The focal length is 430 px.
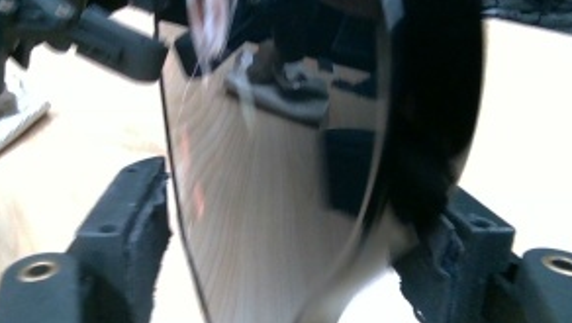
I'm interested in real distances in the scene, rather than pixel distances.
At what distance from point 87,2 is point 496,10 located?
1.955m

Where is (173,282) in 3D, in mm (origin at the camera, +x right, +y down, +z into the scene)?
(-66, 72, 245)

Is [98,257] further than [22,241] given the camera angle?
No

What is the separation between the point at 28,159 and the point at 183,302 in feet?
0.679

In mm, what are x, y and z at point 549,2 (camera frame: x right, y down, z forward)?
(917, -558, 1599)

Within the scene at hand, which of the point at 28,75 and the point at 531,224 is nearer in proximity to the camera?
the point at 531,224

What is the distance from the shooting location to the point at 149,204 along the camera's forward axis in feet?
0.268

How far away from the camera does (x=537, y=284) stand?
66 mm

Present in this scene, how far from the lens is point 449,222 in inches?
3.10

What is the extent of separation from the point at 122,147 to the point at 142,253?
0.289 meters

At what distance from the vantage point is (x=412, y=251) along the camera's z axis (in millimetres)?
86

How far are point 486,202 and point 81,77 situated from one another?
15.51 inches

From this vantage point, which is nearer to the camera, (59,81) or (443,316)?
(443,316)

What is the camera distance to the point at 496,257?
0.247ft

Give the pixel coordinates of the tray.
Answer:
(263,165)

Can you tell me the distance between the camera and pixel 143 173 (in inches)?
3.54

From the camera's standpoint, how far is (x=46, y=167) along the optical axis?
0.328 m

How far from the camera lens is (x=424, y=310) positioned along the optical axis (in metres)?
0.085
